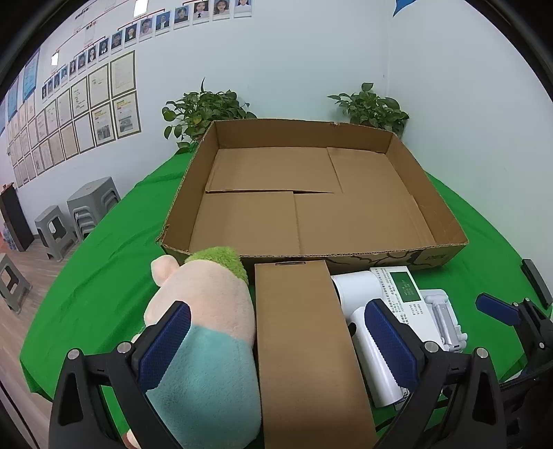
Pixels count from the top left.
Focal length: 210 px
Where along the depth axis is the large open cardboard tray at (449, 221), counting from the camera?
Around 11.0 in

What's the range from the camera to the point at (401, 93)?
Around 32.0 in

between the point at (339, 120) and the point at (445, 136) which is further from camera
The point at (339, 120)

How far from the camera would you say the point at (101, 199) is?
Around 39.5 in

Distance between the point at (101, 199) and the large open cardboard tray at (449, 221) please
Around 63.6 in

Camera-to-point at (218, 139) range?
Around 18.0 in

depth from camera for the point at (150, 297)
Around 10.6 in

